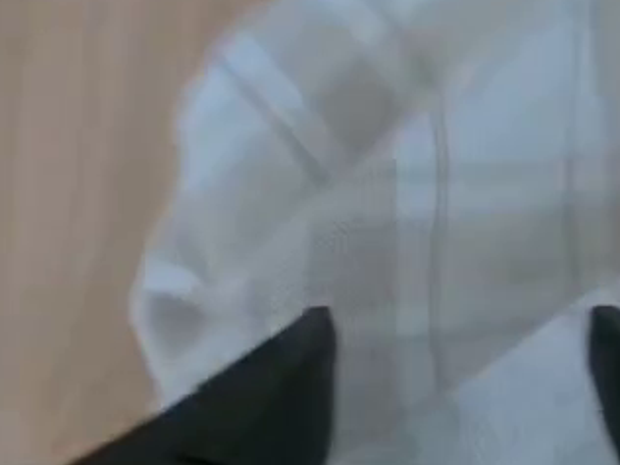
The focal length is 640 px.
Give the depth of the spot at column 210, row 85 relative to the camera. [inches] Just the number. 8
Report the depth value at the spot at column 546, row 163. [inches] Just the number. 7
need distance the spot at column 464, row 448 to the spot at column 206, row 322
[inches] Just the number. 3
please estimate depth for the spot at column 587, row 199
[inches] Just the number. 7
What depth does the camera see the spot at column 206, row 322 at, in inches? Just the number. 7
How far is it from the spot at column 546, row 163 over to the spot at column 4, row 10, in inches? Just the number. 6
